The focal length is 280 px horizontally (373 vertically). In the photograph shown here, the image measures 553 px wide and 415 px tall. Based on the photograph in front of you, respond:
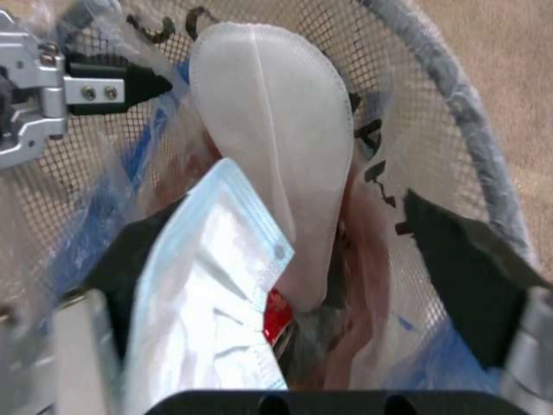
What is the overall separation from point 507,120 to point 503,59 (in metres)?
0.116

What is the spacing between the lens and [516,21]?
645 millimetres

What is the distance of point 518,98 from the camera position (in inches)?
23.39

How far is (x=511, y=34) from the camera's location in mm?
633

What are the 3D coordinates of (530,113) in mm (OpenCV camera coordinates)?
(528, -146, 589)

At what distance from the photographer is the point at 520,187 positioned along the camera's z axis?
54.5cm

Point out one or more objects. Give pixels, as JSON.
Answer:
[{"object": "pale blue mask", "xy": [213, 294]}, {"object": "white slipper", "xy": [276, 144]}]

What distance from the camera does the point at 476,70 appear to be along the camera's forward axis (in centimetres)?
59.9

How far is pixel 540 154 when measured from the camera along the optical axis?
56.8cm

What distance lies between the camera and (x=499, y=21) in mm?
639

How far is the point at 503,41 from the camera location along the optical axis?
626 millimetres

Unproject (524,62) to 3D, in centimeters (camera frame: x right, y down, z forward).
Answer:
(54.1, -23.7, 61.8)
